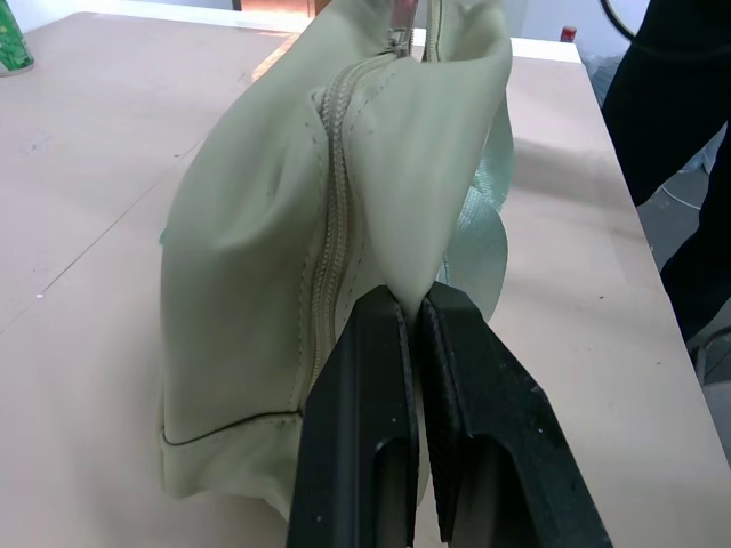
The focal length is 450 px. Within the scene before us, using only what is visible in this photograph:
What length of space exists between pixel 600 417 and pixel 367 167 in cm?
20.3

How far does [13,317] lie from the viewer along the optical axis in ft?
0.843

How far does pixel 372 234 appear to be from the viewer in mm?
92

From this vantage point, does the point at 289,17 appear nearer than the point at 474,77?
No

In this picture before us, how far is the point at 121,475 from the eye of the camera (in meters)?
0.197

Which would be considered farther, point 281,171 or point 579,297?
point 579,297

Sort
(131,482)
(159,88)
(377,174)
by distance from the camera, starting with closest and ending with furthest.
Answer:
(377,174) < (131,482) < (159,88)

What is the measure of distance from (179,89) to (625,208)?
46.2 centimetres

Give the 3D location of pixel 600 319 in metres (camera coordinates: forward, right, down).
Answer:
(0.276, 0.144, 0.027)

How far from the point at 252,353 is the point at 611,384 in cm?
21.0

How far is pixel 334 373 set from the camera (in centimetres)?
6.5

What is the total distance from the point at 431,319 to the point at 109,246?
29.8cm

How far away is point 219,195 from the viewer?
0.324 ft

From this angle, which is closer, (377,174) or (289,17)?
(377,174)

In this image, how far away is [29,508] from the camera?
0.609ft

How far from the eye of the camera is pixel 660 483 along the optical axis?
0.668 ft

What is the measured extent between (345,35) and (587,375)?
211 mm

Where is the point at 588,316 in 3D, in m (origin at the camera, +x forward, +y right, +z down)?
(0.277, 0.137, 0.025)

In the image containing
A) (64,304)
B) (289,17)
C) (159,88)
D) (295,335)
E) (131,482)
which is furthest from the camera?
(289,17)

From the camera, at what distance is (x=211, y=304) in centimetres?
10.2

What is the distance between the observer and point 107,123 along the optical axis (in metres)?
0.428

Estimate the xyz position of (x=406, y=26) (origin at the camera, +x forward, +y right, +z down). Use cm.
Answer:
(14.9, 1.3, -8.3)

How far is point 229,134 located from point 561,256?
0.275 meters
